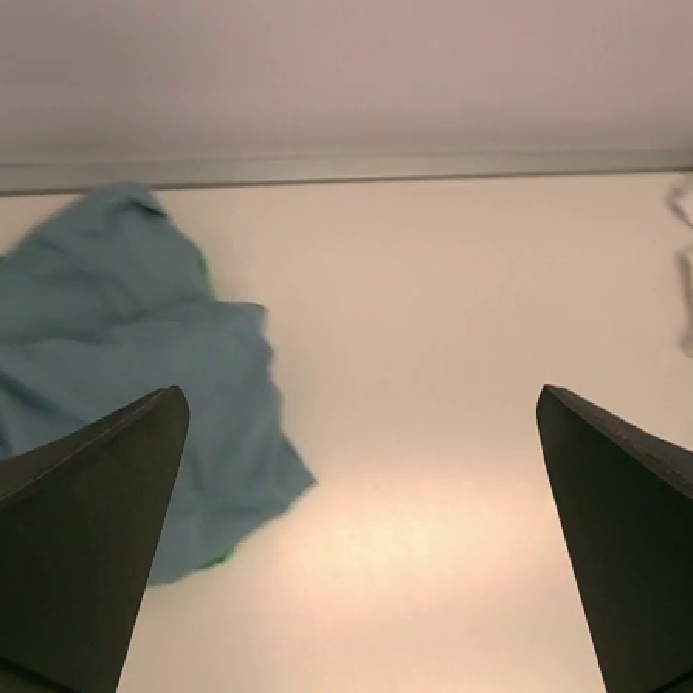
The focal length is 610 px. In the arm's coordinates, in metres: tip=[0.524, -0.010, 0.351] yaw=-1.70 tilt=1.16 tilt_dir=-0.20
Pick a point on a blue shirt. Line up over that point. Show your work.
Blue shirt: pixel (70, 352)
Where the gripper would land: (297, 464)
Gap right in the picture ≈ -0.151 m
Gap up in the picture ≈ 0.065 m
Picture right, in the arm's axes = (cos(yaw), sin(yaw)) = (cos(-1.70), sin(-1.70)) = (-0.129, -0.992)
Picture up, in the arm's axes = (-sin(yaw), cos(yaw)) = (0.992, -0.129)
Move = gap right × picture right + gap up × picture up = -0.151 × (-0.129, -0.992) + 0.065 × (0.992, -0.129) = (0.084, 0.141) m
Target = tip + move = (0.524, -0.010) + (0.084, 0.141) = (0.608, 0.131) m
Length of the move = √(0.084² + 0.141²) = 0.164 m
Lined up to begin with (within 0.02 m)? 0.164 ≥ 0.02, so no
